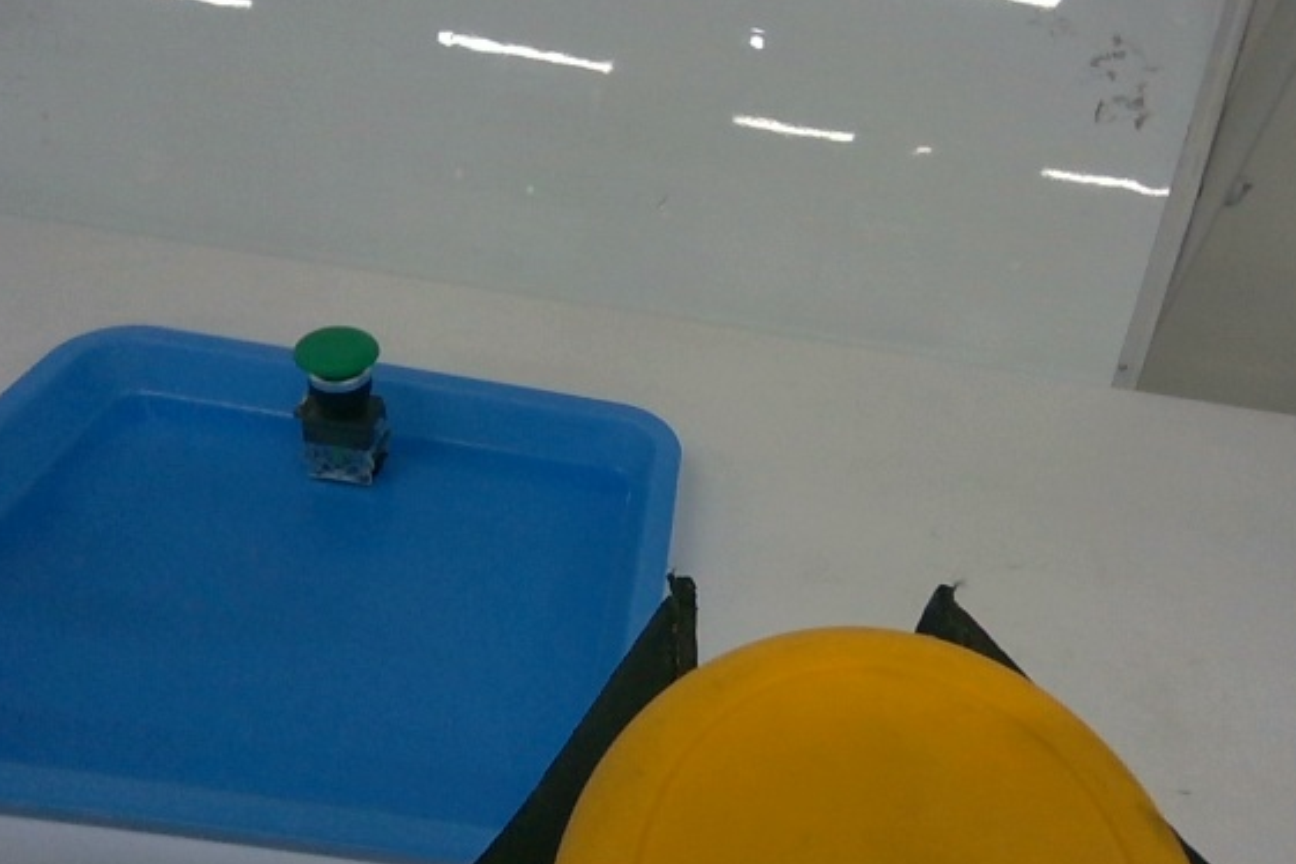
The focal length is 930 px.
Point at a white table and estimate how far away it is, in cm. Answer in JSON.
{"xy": [1003, 516], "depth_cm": 54.7}
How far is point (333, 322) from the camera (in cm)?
58.5
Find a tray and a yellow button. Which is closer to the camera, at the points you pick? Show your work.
Tray: pixel (544, 611), depth ≈ 42.8 cm
Yellow button: pixel (876, 802), depth ≈ 6.5 cm
Compare the depths: 6.5 < 42.8
Closer: yellow button
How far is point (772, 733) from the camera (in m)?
0.07
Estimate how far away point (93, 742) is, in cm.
34.5
